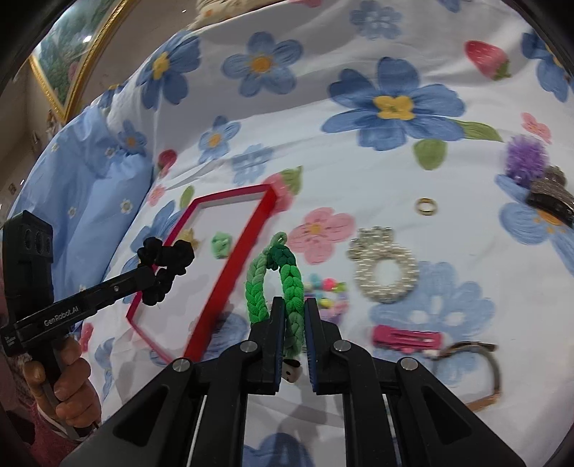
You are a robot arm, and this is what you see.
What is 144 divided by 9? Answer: 16
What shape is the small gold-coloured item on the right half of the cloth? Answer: It is a small round ring.
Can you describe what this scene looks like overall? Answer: A white surface covered in a floral print, mostly blue flowers, has a number of small items spread over it, including hair accessories and a shallow box. Dark gripper parts reach in from the left side and the bottom. Several of the items appear to be hanging from or held by the gripper fingers.
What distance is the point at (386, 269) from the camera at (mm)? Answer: 190mm
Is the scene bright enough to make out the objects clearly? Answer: Yes, the scene is well lit and the objects are easy to make out.
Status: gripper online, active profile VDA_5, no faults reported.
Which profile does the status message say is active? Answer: VDA_5
